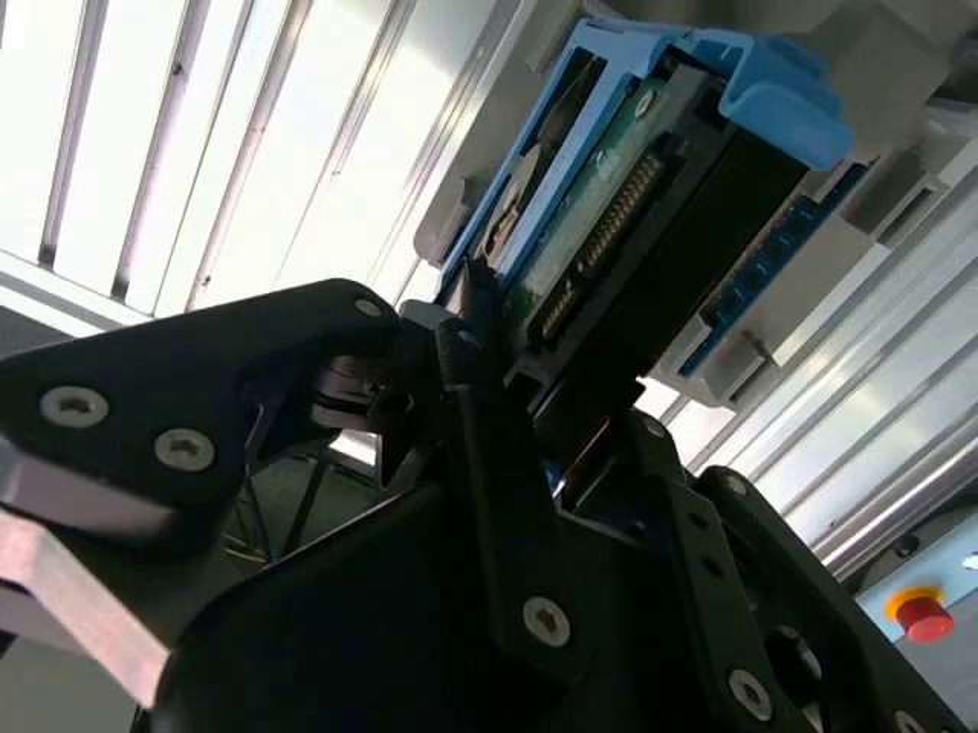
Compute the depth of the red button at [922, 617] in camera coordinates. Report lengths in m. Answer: I'd estimate 0.38 meters.
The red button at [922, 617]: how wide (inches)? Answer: I'd estimate 1 inch.
